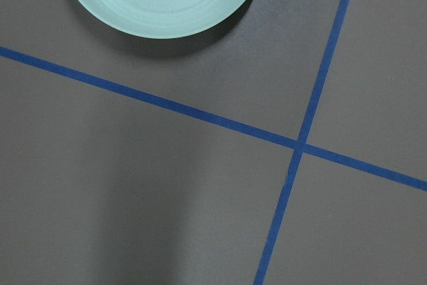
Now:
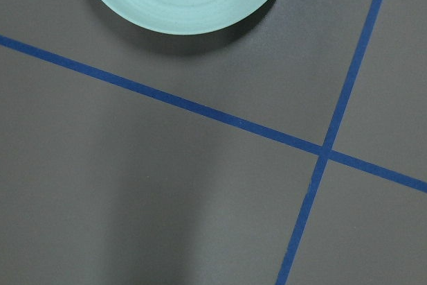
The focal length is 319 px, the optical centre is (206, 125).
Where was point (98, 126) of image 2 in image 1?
[85, 127]
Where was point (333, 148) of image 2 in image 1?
[307, 142]
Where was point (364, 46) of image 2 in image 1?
[333, 47]
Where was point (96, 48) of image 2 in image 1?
[82, 53]
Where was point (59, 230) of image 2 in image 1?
[50, 228]
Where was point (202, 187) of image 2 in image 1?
[185, 182]
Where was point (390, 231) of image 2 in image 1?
[362, 218]
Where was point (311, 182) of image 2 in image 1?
[288, 174]
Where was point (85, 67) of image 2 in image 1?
[71, 71]
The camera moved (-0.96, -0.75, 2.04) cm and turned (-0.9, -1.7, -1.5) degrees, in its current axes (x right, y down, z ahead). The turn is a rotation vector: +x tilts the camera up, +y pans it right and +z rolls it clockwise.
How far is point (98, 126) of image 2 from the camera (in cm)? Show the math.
Same point in image 1: (85, 127)
Lens distortion: small
Without the rotation = (85, 127) rotated by (0.9, 1.7, 1.5) degrees = (96, 119)
Disparity in y = 119 − 126 = -7 px, too small to triangulate
Estimated depth ≈ 34.1 cm
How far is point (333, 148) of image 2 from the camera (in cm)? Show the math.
Same point in image 1: (307, 142)
Lens distortion: small
Without the rotation = (307, 142) rotated by (0.9, 1.7, 1.5) degrees = (317, 140)
Disparity in x = 317 − 333 = -16 px
Pixels from centre = 317 − 206 = 111 px
Depth = (focal length × move right − pixels from centre × move ahead) / disparity = (319 × (-0.96) − 111 × 2.04) / (-16) = (-306.24 − 226.44) / (-16) = -532.68 / (-16) = 33.3 cm
